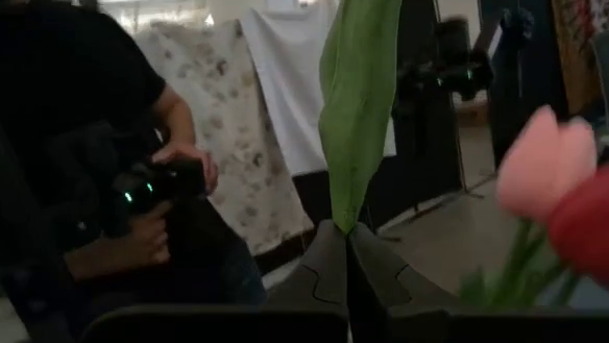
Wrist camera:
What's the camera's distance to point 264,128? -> I'd estimate 2193 mm.
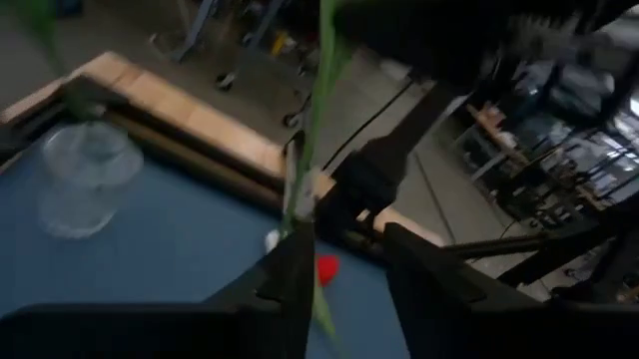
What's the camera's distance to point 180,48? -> I'd estimate 2322 mm.
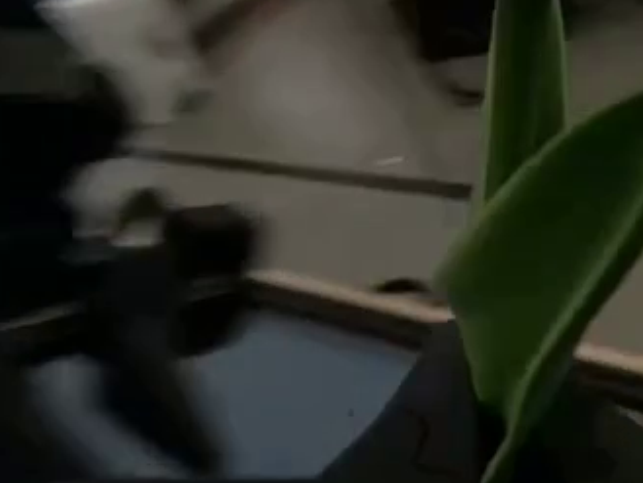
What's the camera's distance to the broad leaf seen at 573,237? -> I'd estimate 74 mm.
